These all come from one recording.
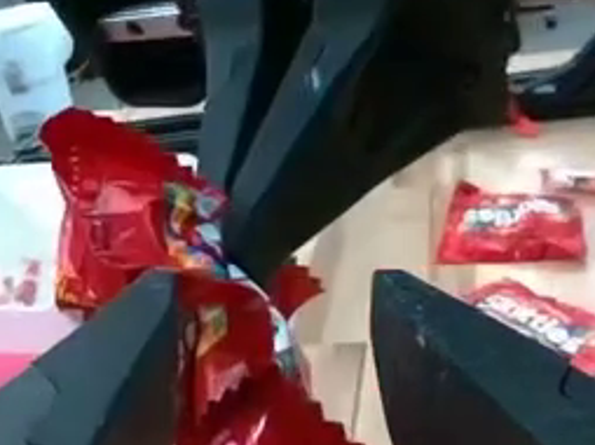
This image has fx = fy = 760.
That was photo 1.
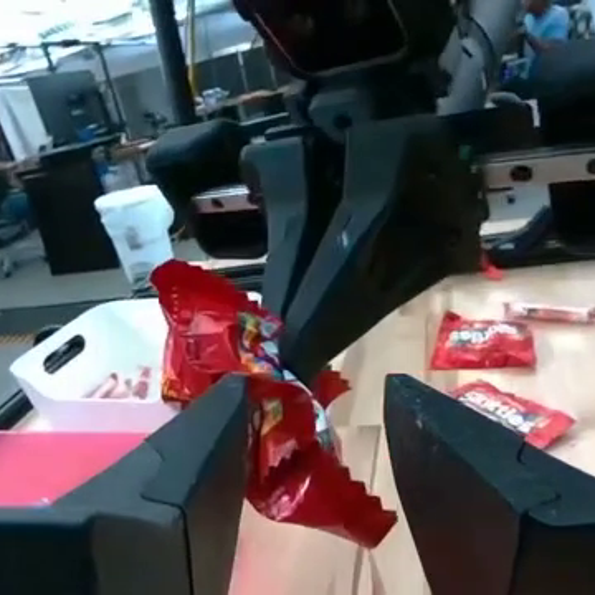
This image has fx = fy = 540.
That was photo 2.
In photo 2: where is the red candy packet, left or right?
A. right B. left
A.

